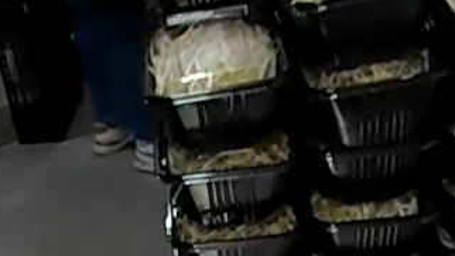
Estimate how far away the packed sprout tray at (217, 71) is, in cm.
68.5
